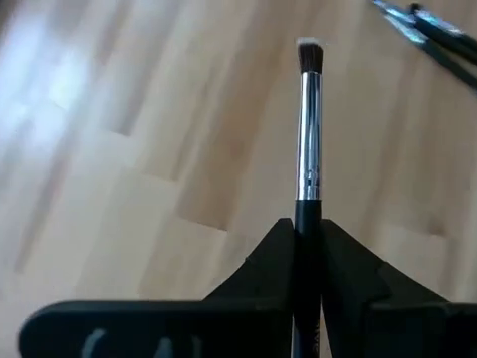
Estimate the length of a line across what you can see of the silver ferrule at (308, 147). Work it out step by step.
True span ≈ 4.0 cm
Opposite edges: (307, 199), (311, 73)
Apparent span = sqrt((311 - 307)^2 + (199 - 73)^2) = 126 px
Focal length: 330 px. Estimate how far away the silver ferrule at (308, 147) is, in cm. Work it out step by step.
Distance = focal length * true span / apparent span = 330 * 4.0 / 126 = 10.5 cm
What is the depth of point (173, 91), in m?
0.233
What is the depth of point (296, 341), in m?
0.085
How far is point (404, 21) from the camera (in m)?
0.213
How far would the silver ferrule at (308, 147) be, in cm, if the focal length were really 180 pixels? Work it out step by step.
Distance = focal length * true span / apparent span = 180 * 4.0 / 126 = 5.7 cm
